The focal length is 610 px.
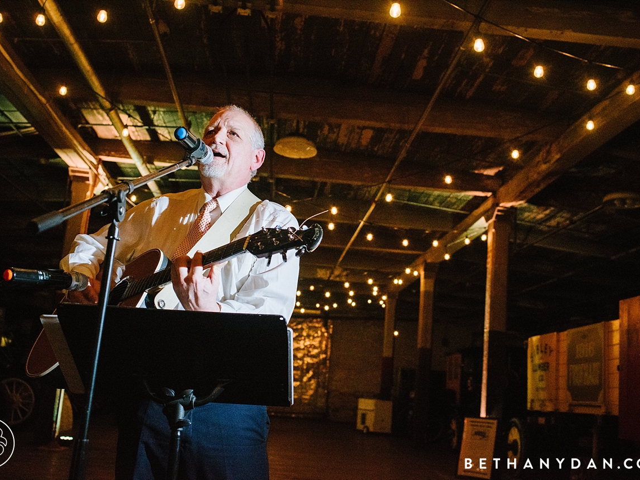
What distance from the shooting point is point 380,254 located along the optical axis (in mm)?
14252

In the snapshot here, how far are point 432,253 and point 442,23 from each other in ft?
26.7

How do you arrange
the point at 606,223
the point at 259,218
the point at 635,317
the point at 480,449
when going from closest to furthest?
the point at 259,218 → the point at 635,317 → the point at 480,449 → the point at 606,223

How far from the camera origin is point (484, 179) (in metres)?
8.79

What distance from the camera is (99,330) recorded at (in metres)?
1.53

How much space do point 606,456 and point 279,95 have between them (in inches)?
213

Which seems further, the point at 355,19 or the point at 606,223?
the point at 606,223

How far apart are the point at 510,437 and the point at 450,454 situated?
138 inches

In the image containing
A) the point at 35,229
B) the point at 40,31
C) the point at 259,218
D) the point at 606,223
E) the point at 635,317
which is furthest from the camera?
the point at 606,223

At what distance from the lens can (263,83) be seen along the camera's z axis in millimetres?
6649

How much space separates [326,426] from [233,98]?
1197 cm

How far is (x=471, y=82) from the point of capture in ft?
21.1

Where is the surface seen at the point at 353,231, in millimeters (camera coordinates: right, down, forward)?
(666, -164, 12274)

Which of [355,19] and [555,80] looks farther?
[555,80]

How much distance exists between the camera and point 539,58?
579 cm

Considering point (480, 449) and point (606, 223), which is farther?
point (606, 223)

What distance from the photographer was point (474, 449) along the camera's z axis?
7.54m

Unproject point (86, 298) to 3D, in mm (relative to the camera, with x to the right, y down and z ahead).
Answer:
(-842, 209, 2186)

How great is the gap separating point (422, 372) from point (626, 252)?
4515 mm

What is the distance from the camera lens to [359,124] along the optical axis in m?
6.74

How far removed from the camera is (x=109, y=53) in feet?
21.0

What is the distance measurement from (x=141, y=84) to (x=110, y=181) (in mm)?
2799

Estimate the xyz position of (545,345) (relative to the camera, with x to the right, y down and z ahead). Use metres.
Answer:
(2.81, 1.32, 7.62)
